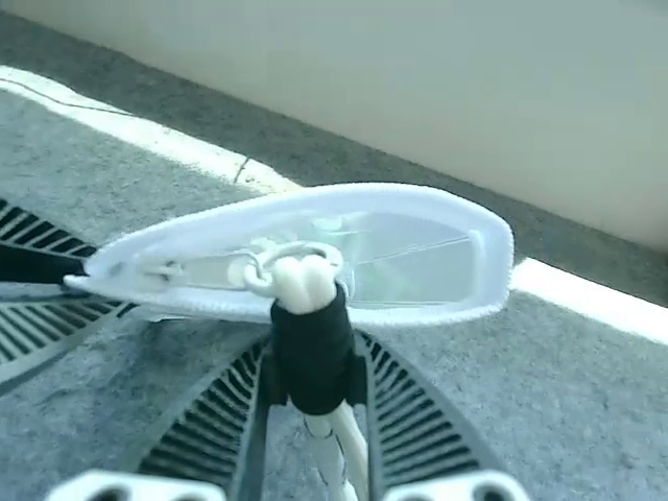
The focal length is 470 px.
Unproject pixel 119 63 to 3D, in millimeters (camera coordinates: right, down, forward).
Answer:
(-239, -199, 499)

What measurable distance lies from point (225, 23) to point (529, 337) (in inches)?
15.87

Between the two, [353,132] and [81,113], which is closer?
[81,113]

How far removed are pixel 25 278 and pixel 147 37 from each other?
448 millimetres

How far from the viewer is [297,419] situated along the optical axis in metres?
0.27

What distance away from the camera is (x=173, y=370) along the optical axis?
27.1 centimetres

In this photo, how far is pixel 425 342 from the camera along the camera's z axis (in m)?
0.33

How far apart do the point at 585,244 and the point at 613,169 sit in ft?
0.26

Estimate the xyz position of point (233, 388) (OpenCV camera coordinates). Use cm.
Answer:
(-2.3, 2.8, 9.7)

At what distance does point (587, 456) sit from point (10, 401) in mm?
333

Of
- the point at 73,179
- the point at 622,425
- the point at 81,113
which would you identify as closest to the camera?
the point at 622,425

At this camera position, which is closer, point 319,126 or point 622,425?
point 622,425

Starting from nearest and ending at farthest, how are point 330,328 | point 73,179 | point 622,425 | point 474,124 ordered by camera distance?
1. point 330,328
2. point 622,425
3. point 73,179
4. point 474,124

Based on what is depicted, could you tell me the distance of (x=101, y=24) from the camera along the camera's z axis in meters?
0.50

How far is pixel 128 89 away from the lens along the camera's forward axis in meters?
0.47

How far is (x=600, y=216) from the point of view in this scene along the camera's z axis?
49.8 centimetres

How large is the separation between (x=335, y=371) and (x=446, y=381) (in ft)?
0.74

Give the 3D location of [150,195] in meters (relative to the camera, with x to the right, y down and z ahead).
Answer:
(-0.153, -0.043, 0.370)

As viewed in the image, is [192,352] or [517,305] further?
[517,305]

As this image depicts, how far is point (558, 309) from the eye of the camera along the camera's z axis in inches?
15.58

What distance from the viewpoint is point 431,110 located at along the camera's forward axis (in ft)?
1.54

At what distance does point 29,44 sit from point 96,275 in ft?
1.60

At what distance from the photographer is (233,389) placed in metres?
0.10
